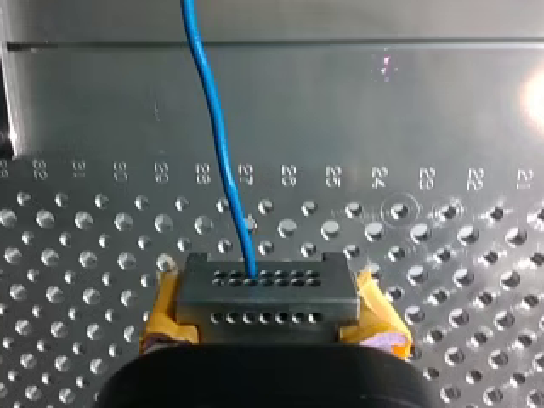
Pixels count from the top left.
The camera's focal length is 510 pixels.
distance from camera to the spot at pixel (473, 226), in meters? 0.229 m.
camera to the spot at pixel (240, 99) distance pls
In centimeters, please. 22.6 cm.
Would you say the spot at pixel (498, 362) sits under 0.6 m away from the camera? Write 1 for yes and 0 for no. 1
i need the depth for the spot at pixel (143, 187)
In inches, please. 9.5 in.
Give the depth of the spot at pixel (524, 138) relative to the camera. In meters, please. 0.218 m.
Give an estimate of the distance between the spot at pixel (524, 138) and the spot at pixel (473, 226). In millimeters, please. 42 mm.
